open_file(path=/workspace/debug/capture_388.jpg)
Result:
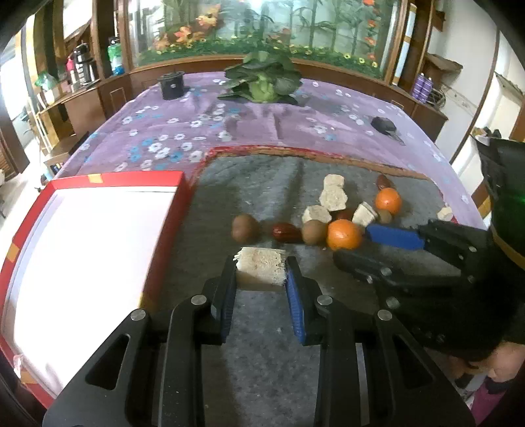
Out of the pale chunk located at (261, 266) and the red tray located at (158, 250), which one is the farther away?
The red tray.
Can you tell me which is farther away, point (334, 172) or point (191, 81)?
Point (191, 81).
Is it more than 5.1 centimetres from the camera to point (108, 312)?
Yes.
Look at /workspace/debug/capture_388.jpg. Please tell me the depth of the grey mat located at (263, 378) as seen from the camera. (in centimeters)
Roughly 10.6 centimetres.
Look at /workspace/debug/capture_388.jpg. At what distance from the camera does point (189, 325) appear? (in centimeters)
Roughly 6.3 centimetres.
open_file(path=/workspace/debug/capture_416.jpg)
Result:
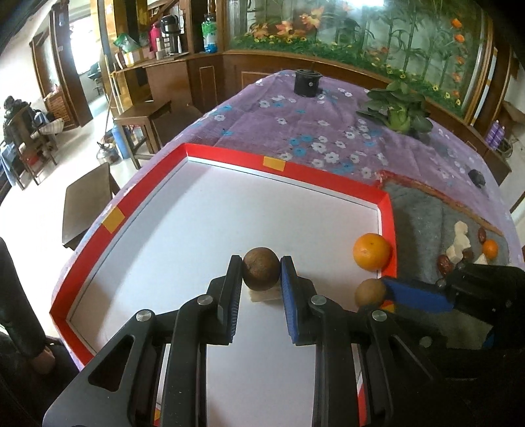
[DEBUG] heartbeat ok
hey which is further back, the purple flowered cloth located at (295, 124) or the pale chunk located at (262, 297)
The purple flowered cloth.
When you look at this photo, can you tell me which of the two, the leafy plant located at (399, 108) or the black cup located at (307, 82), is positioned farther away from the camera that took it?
The black cup.
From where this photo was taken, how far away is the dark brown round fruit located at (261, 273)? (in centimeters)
Roughly 10.9 centimetres.
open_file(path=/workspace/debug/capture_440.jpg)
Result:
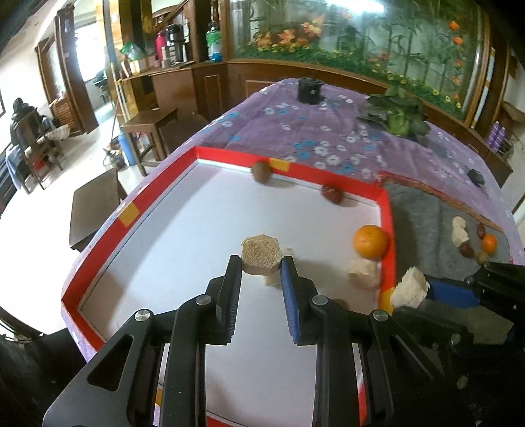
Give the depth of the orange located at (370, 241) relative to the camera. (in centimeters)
Roughly 15.8 centimetres.
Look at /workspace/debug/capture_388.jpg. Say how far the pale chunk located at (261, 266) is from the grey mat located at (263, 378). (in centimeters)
Roughly 8.5 centimetres.
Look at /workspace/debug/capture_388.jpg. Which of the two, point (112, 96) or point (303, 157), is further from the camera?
Point (112, 96).
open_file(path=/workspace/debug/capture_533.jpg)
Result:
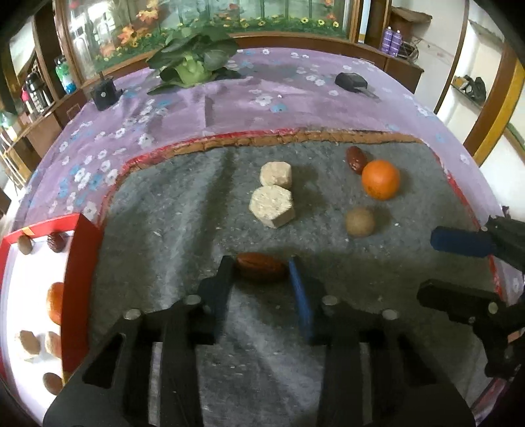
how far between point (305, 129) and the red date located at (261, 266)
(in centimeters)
Roughly 14.9 centimetres.
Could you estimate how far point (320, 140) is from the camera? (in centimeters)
Roughly 18.6 centimetres.
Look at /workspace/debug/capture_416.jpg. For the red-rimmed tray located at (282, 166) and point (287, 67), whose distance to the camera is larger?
Point (287, 67).
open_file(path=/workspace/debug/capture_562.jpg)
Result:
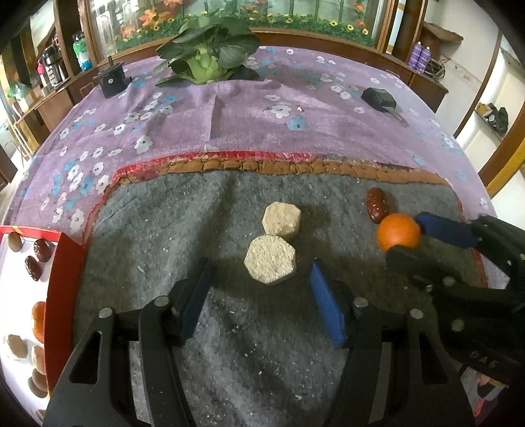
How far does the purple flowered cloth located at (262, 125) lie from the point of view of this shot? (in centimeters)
Roughly 19.8 centimetres.
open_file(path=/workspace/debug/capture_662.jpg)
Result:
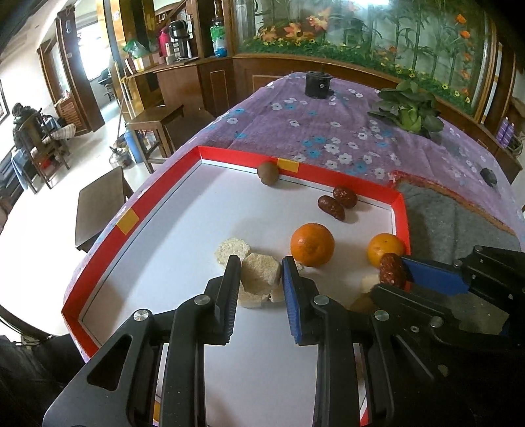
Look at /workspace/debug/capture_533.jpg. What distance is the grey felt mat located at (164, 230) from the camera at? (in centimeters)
Roughly 13.8 centimetres.
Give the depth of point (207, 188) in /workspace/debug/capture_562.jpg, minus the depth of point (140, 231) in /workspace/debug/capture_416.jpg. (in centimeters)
-3.4 centimetres.
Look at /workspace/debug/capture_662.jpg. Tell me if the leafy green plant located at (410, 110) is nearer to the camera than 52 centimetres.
Yes.
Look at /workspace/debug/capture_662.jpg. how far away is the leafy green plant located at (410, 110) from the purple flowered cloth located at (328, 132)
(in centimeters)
Roughly 20.9 centimetres.
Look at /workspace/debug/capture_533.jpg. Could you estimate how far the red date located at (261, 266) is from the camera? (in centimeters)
Roughly 11.3 centimetres.
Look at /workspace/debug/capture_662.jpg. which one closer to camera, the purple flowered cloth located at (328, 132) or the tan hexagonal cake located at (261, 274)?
The tan hexagonal cake.
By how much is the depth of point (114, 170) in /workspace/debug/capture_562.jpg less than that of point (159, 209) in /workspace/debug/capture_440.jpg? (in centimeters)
4.8 centimetres.
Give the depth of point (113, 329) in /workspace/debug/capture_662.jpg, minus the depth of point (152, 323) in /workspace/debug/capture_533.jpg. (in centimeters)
5.3 centimetres.
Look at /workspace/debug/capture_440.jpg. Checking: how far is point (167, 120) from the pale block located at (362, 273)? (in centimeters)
Roughly 135.9 centimetres.
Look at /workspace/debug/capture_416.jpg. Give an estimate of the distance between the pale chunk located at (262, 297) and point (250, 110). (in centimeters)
Roughly 34.0 centimetres.
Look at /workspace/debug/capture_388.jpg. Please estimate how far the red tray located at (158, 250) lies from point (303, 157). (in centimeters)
Roughly 20.3 centimetres.
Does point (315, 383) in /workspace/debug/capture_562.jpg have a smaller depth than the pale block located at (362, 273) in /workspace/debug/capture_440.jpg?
Yes.
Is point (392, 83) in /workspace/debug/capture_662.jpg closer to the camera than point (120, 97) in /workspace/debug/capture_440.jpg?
Yes.
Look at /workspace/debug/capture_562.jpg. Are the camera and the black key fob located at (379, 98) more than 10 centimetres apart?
Yes.
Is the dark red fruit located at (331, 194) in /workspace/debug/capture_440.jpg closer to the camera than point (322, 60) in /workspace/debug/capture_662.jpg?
Yes.
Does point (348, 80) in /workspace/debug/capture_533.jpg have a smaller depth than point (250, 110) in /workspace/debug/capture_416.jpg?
Yes.
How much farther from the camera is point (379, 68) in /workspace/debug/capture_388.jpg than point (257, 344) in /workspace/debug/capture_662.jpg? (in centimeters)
82.7 centimetres.
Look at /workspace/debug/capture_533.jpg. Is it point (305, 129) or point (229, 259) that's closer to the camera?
Point (229, 259).
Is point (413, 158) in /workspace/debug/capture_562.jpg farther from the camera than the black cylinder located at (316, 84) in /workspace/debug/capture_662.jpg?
No.
